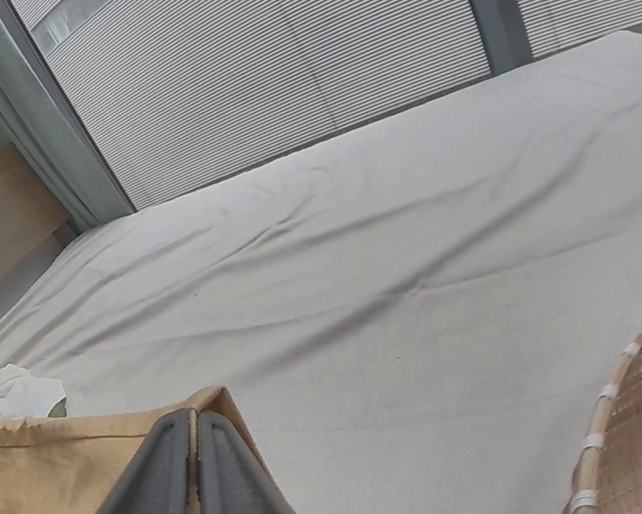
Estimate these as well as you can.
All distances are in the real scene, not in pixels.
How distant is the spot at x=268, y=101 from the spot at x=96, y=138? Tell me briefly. About 65.7 cm, straight-line.
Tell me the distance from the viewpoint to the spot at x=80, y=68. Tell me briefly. Roughly 93.2 cm from the viewpoint.
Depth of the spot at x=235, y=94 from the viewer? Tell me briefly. Maybe 101.6 cm.
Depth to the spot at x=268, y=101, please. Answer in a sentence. It's 103.1 cm away.
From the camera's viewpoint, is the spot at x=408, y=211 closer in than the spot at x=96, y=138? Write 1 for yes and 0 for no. 1
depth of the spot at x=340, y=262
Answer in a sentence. The spot at x=340, y=262 sits about 49.0 cm away.
